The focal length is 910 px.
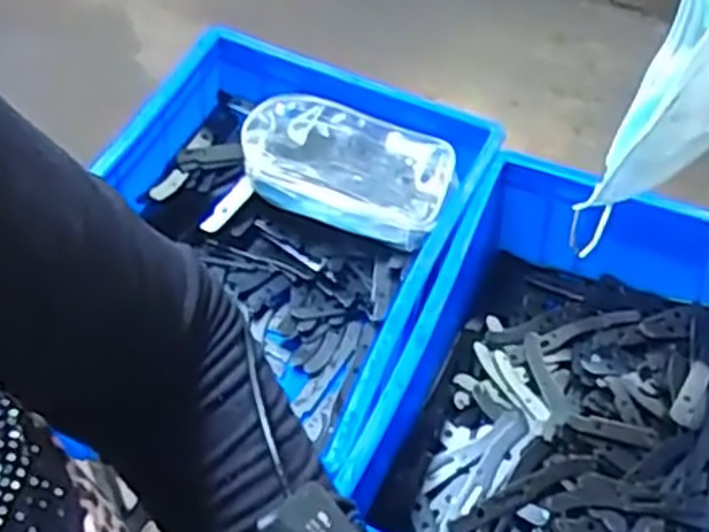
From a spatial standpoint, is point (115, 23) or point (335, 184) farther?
point (115, 23)

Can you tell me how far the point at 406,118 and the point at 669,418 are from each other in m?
0.357

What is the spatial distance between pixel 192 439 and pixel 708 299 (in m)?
0.561

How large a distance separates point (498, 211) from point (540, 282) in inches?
3.09

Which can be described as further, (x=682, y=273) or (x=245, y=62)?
(x=245, y=62)

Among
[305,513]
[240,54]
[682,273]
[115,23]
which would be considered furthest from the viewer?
[115,23]

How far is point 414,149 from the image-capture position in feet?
2.792

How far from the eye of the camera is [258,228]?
2.809 ft

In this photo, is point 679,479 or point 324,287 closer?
point 679,479

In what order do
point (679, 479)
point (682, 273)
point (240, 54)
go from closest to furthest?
point (679, 479), point (682, 273), point (240, 54)

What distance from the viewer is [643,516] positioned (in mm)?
663

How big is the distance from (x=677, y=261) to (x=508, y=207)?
159mm

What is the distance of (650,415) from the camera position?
723 mm

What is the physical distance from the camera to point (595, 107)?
1931 mm

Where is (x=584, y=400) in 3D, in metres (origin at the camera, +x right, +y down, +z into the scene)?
(0.186, 0.109, 0.731)

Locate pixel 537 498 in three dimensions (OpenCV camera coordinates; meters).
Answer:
(0.136, 0.173, 0.672)

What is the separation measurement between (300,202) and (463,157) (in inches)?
6.42

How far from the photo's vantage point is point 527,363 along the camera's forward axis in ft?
2.496

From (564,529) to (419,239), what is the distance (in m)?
0.280

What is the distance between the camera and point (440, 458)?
69.5 cm

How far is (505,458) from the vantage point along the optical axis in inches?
27.12

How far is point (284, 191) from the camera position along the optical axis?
32.46 inches

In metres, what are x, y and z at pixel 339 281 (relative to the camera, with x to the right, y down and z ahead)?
(-0.014, 0.014, 0.836)
